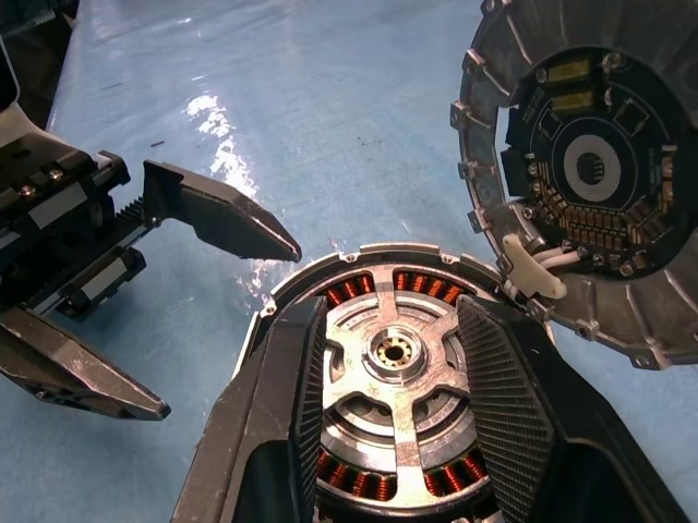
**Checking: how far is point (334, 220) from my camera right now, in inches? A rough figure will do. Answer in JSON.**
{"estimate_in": 9}

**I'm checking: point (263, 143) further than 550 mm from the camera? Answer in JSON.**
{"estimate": false}

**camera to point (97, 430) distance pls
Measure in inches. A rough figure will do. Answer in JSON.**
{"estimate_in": 6}

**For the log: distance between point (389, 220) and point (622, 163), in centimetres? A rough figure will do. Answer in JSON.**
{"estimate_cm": 13}

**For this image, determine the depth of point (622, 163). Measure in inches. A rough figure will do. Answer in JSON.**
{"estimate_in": 4}

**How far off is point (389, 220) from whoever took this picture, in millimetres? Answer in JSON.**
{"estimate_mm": 214}

